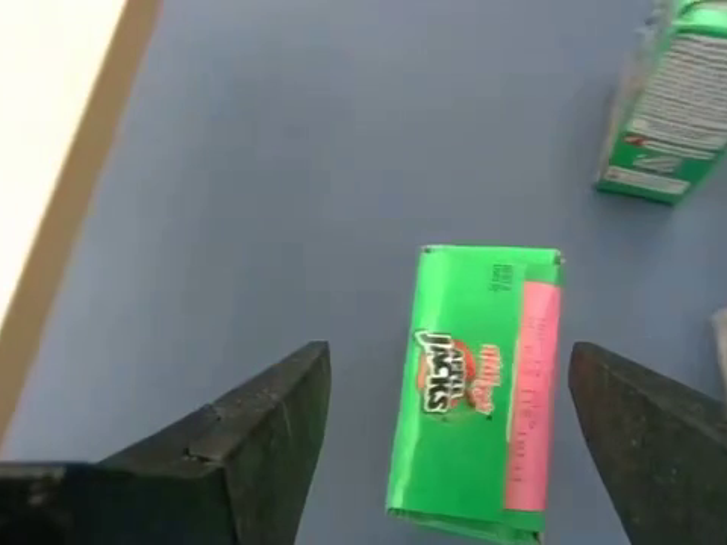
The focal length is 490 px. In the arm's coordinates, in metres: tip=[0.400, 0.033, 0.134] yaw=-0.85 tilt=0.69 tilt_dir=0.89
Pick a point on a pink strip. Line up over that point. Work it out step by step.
Pink strip: at (526, 494)
Going straight down, the gripper lands at: (455, 371)
Error right in the picture ≈ 0.015 m
Error up in the picture ≈ -0.028 m
Picture right, in the arm's axes = (cos(yaw), sin(yaw)) = (cos(-0.85), sin(-0.85)) = (0.660, -0.751)
Picture up, in the arm's axes = (-sin(yaw), cos(yaw)) = (0.751, 0.660)
Move = error right * picture right + error up * picture up = 0.015 * (0.660, -0.751) + (-0.028) * (0.751, 0.660) = (-0.011, -0.030) m
Goal = tip + move = (0.400, 0.033) + (-0.011, -0.030) = (0.389, 0.003) m
Length of the move = sqrt((-0.011)^2 + (-0.030)^2) = 0.032 m
Already lined up (within 0.02 m)? 0.032 >= 0.02, so no
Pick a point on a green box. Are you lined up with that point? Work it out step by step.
Green box: at (724, 47)
Going straight down, the gripper lands at: (455, 371)
Error right in the picture ≈ 0.081 m
Error up in the picture ≈ 0.092 m
Picture right, in the arm's axes = (cos(yaw), sin(yaw)) = (cos(-0.85), sin(-0.85)) = (0.660, -0.751)
Picture up, in the arm's axes = (-sin(yaw), cos(yaw)) = (0.751, 0.660)
Move = error right * picture right + error up * picture up = 0.081 * (0.660, -0.751) + 0.092 * (0.751, 0.660) = (0.123, 0.000) m
Goal = tip + move = (0.400, 0.033) + (0.123, 0.000) = (0.523, 0.033) m
Length of the move = sqrt(0.123^2 + 0.000^2) = 0.123 m
Lined up (within 0.02 m)? 0.123 >= 0.02, so no
